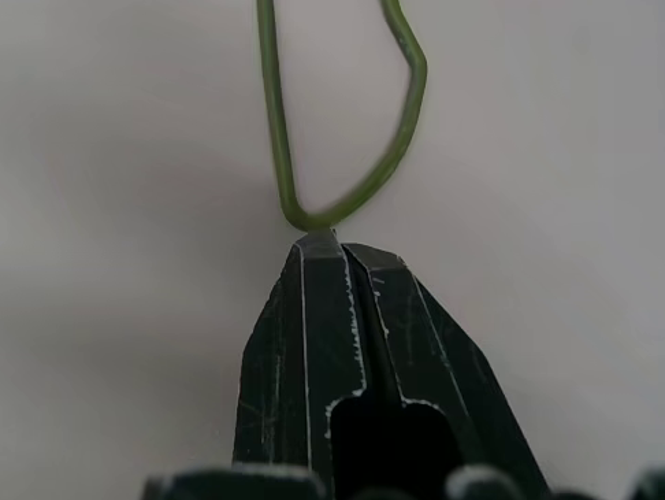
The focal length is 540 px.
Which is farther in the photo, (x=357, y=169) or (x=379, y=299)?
(x=357, y=169)

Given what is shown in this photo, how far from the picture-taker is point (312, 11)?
13.1 cm

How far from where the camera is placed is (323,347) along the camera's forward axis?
0.206 ft

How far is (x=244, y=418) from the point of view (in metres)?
0.061

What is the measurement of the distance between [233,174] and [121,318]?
3.8cm

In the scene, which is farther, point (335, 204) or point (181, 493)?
point (335, 204)

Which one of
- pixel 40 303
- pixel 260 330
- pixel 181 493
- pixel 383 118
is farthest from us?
pixel 383 118

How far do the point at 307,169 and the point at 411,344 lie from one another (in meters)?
0.069

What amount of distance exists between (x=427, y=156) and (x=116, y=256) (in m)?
0.081

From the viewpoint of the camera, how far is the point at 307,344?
0.063 m

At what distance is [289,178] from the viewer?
0.123 metres

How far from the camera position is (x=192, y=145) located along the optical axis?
0.372ft

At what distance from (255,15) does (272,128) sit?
2.8cm

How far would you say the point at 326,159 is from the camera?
5.02 inches

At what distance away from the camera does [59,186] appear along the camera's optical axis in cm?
10.2

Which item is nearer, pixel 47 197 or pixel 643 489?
pixel 643 489

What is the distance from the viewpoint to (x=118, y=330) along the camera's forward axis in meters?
0.102

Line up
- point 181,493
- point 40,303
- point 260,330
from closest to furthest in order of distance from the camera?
1. point 181,493
2. point 260,330
3. point 40,303

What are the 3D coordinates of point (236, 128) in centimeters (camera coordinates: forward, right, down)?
(11.8, -2.2, -2.7)

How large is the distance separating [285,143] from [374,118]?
0.026m

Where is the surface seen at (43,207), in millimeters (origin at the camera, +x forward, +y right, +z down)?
(100, -56, -8)

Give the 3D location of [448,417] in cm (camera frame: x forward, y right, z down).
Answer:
(5.9, 1.2, 1.7)
